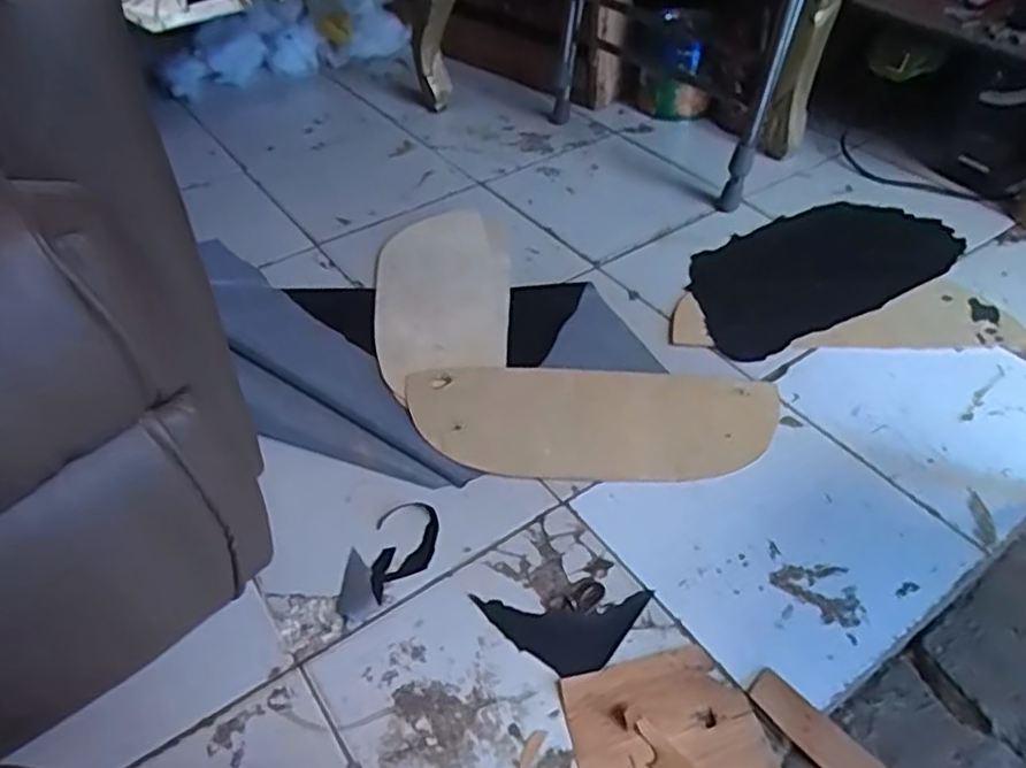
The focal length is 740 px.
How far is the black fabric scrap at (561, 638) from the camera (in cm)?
66.5
